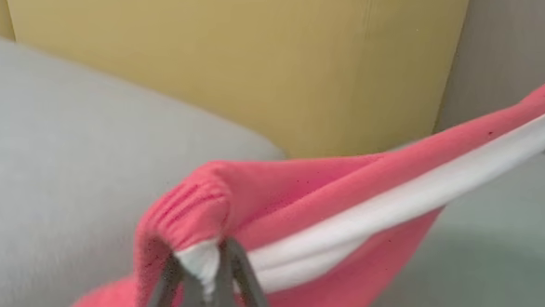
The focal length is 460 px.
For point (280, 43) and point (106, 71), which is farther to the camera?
point (106, 71)

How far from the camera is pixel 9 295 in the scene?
14.02 inches

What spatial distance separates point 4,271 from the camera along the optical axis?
36.5 cm

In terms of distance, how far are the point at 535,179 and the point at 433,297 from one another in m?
0.27

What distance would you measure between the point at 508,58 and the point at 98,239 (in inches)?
27.24

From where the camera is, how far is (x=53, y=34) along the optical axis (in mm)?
1113

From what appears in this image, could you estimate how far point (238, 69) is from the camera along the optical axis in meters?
0.73

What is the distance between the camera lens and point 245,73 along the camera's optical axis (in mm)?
725

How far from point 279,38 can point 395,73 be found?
0.17 metres

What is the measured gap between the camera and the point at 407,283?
0.33 meters

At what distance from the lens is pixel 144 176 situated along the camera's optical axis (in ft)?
1.68

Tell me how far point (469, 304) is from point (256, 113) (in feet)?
1.56

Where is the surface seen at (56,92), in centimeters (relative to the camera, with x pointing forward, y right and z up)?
(73.1, -35.7, 10.3)

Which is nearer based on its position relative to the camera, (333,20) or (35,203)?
(35,203)

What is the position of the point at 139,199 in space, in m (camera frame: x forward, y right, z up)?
(0.478, -0.143, -0.049)

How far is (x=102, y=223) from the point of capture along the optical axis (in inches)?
17.22

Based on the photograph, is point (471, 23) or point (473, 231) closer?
point (473, 231)
